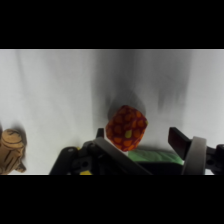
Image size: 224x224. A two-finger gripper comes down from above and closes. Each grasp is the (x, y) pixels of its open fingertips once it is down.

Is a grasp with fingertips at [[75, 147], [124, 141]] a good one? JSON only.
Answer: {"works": false, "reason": "finger_hits_object"}

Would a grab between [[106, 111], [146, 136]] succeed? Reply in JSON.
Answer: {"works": true}

